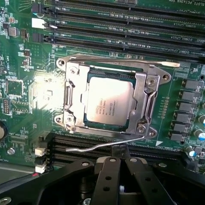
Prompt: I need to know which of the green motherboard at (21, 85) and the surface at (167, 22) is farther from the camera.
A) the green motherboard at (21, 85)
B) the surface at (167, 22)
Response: A

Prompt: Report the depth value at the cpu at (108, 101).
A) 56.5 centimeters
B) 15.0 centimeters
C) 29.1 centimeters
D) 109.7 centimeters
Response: B

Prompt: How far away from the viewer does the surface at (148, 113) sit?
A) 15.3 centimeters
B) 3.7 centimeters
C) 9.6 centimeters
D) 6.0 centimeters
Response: A

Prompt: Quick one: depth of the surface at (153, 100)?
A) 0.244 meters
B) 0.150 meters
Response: B

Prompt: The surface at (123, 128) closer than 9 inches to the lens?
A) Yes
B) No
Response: A

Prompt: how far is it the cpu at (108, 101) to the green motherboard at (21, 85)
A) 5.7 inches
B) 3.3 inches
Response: B

